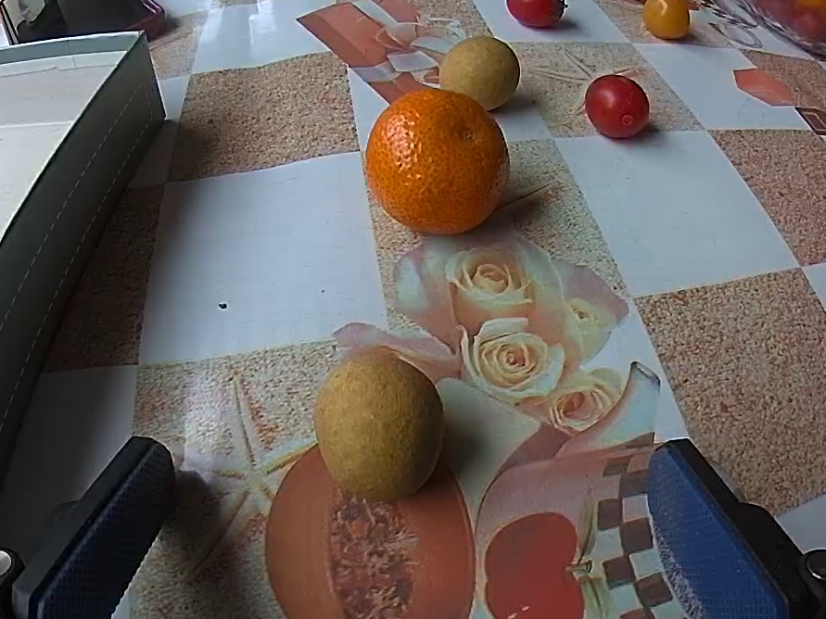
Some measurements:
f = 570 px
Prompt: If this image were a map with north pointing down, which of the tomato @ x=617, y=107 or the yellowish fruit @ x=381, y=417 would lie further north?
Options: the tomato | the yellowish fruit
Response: the yellowish fruit

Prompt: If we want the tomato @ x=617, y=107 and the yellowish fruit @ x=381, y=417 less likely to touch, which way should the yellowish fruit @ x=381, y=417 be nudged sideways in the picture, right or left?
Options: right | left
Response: left

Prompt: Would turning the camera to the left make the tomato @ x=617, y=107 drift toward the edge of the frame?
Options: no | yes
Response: yes

